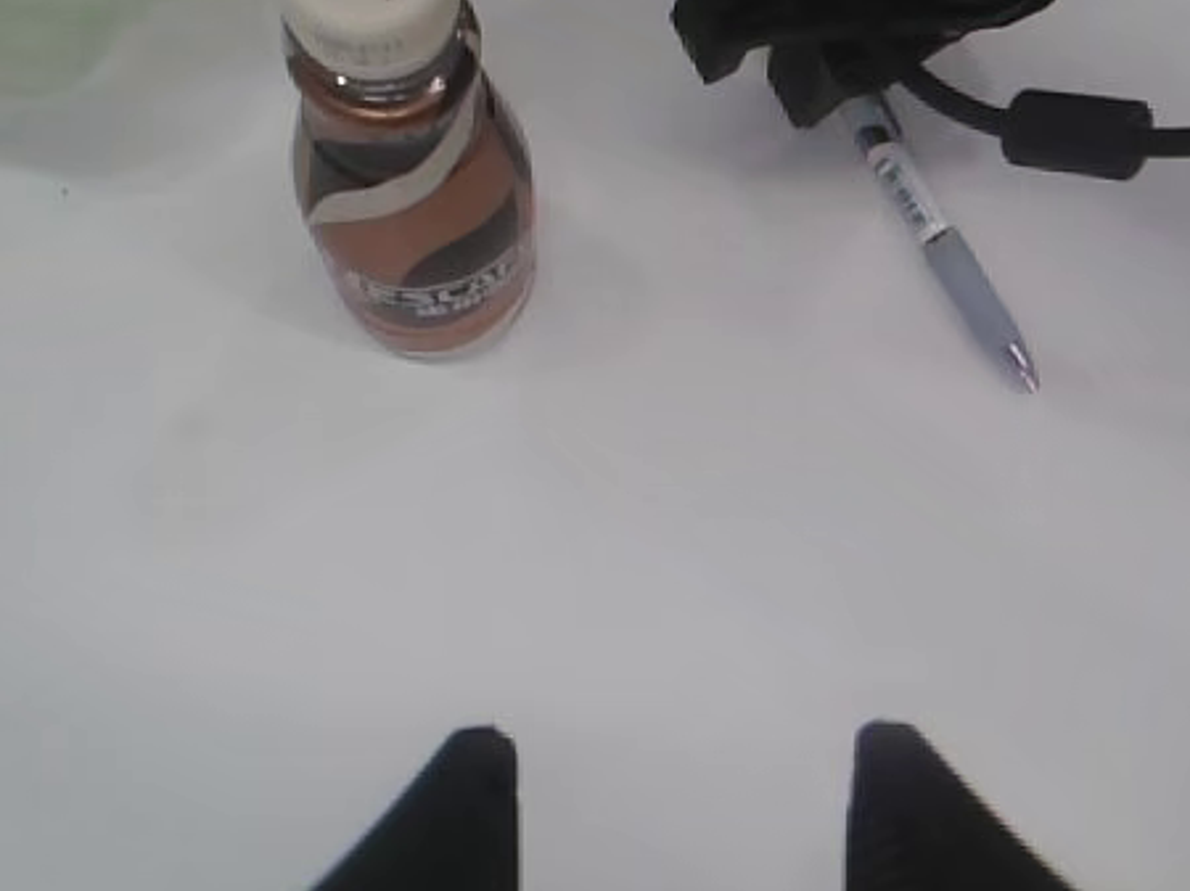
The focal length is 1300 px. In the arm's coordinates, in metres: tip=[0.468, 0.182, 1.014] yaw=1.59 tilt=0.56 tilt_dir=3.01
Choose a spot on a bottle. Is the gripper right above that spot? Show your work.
Bottle: pixel (411, 149)
Where the gripper would land: (589, 750)
Gap right in the picture ~ -0.045 m
Gap up in the picture ~ 0.126 m
Picture right, in the arm's axes = (cos(yaw), sin(yaw)) = (cos(1.59), sin(1.59)) = (-0.019, 1.000)
Picture up, in the arm's axes = (-sin(yaw), cos(yaw)) = (-1.000, -0.019)
Move = gap right * picture right + gap up * picture up = -0.045 * (-0.019, 1.000) + 0.126 * (-1.000, -0.019) = (-0.125, -0.047) m
New position = tip + move = (0.468, 0.182) + (-0.125, -0.047) = (0.343, 0.135) m
Distance to move = sqrt((-0.125)**2 + (-0.047)**2) = 0.134 m
Lined up (within 0.02 m)? 0.134 >= 0.02, so no
